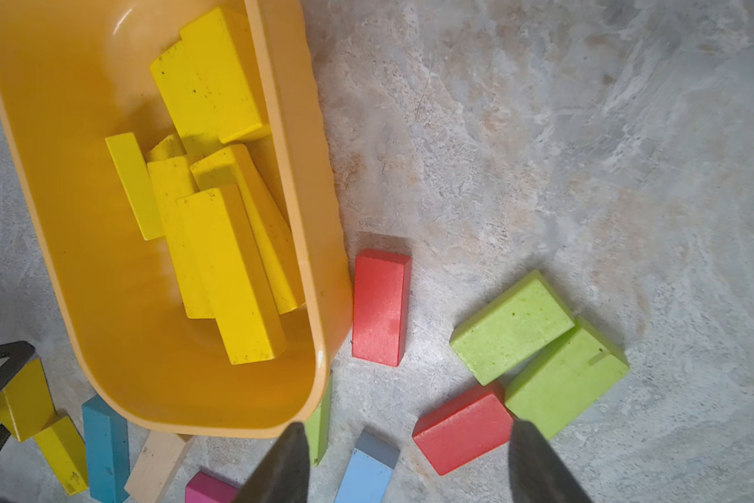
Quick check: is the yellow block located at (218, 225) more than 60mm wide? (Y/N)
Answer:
N
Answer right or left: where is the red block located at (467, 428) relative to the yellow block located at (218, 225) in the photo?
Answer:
Right
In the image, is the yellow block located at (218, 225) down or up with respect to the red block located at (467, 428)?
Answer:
Up
